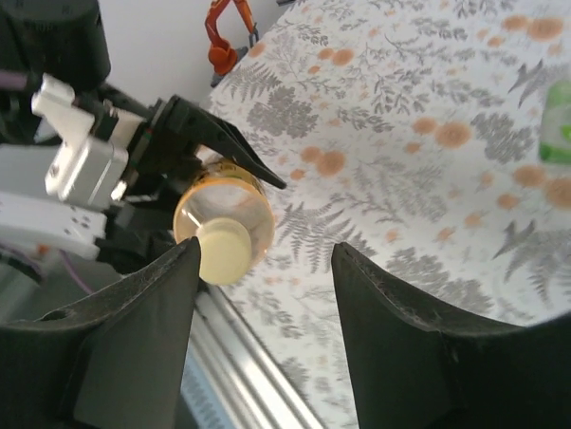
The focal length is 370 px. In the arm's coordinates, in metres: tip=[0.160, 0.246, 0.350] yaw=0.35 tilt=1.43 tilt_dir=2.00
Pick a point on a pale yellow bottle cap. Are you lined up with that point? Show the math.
Pale yellow bottle cap: pixel (226, 248)
Where the gripper would land if lowered vertically: (417, 358)
Error right in the image ≈ -0.033 m
Error up in the image ≈ 0.014 m
Image right, in the arm's axes = (cos(yaw), sin(yaw)) = (cos(0.35), sin(0.35)) = (0.939, 0.343)
Image up, in the arm's axes = (-sin(yaw), cos(yaw)) = (-0.343, 0.939)
Move = error right × image right + error up × image up = -0.033 × (0.939, 0.343) + 0.014 × (-0.343, 0.939) = (-0.036, 0.002) m
Goal = tip + move = (0.160, 0.246) + (-0.036, 0.002) = (0.124, 0.248) m
Distance to move = √((-0.036)² + 0.002²) = 0.036 m
Lined up (within 0.02 m)? 0.036 ≥ 0.02, so no
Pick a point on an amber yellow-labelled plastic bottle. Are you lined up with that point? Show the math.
Amber yellow-labelled plastic bottle: pixel (224, 210)
Where the gripper would land if lowered vertically: (417, 358)
Error right in the image ≈ -0.048 m
Error up in the image ≈ 0.047 m
Image right, in the arm's axes = (cos(yaw), sin(yaw)) = (cos(0.35), sin(0.35)) = (0.939, 0.343)
Image up, in the arm's axes = (-sin(yaw), cos(yaw)) = (-0.343, 0.939)
Move = error right × image right + error up × image up = -0.048 × (0.939, 0.343) + 0.047 × (-0.343, 0.939) = (-0.061, 0.028) m
Goal = tip + move = (0.160, 0.246) + (-0.061, 0.028) = (0.099, 0.274) m
Distance to move = √((-0.061)² + 0.028²) = 0.067 m
Lined up (within 0.02 m)? 0.067 ≥ 0.02, so no
